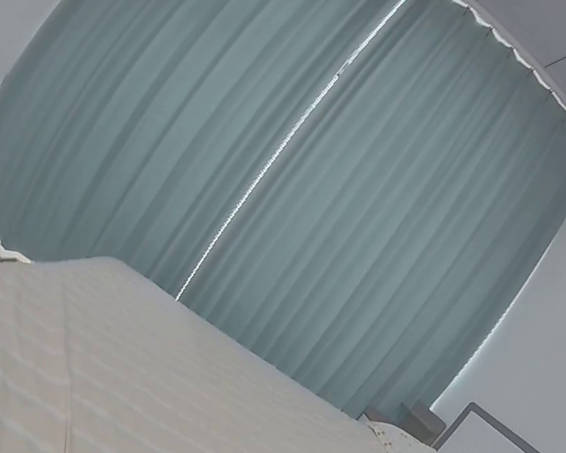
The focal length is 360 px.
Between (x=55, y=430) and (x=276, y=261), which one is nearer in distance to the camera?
(x=55, y=430)

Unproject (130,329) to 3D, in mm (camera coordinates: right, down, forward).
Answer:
(-426, 269, 910)

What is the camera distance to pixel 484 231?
205.5 centimetres

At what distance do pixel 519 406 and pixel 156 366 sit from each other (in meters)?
1.713

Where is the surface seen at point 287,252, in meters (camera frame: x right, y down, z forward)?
(0.026, 0.137, 1.919)

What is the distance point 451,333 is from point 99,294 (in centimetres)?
193.6

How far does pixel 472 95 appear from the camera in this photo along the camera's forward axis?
2.097 m

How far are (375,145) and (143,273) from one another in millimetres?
1436

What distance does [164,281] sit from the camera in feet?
6.060

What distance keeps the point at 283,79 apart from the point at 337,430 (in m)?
1.769

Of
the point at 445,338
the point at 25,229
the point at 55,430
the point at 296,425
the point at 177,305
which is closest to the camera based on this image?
the point at 55,430

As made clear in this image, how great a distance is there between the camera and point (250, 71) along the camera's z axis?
77.37 inches

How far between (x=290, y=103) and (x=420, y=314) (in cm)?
137.5

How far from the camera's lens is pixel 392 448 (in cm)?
136.1

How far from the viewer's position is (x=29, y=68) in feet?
6.092

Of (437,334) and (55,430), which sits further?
(437,334)

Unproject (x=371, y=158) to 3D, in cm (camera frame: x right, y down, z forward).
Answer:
(47.8, -38.1, 199.8)

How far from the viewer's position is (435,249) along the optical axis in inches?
79.20

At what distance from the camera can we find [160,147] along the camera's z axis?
6.215ft

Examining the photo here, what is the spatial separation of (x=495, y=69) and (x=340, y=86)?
3.473 feet

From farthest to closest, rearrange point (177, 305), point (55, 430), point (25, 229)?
point (25, 229), point (177, 305), point (55, 430)

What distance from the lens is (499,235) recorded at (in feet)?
6.783
